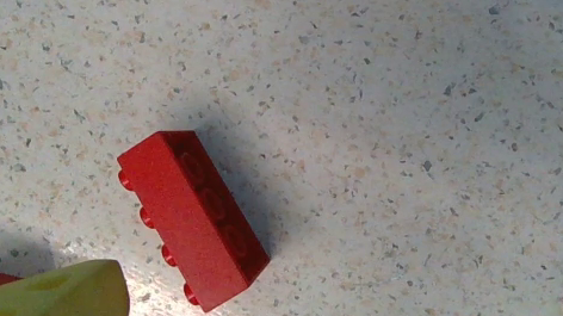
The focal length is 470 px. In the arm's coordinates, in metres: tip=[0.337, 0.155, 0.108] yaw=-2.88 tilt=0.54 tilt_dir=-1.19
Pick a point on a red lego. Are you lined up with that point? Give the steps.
Red lego: at (195, 218)
Spot straight below the gripper: (360, 214)
Gap right in the picture ≈ -0.056 m
Gap up in the picture ≈ 0.003 m
Picture right, in the arm's axes = (cos(yaw), sin(yaw)) = (cos(-2.88), sin(-2.88)) = (-0.966, -0.259)
Picture up, in the arm's axes = (-sin(yaw), cos(yaw)) = (0.259, -0.966)
Move = gap right × picture right + gap up × picture up = -0.056 × (-0.966, -0.259) + 0.003 × (0.259, -0.966) = (0.055, 0.012) m
Target = tip + move = (0.337, 0.155) + (0.055, 0.012) = (0.392, 0.167) m
Distance to move = √(0.055² + 0.012²) = 0.056 m
Lined up (within 0.02 m)? 0.056 ≥ 0.02, so no
